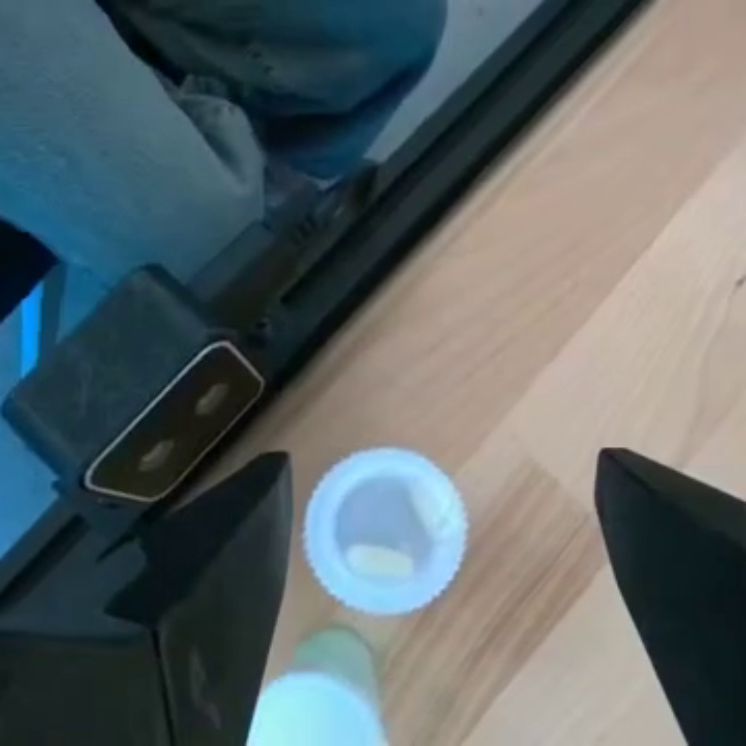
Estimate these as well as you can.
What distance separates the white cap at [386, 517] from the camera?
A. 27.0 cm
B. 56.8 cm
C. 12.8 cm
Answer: C
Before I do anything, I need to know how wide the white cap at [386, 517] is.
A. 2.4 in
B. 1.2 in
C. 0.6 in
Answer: B
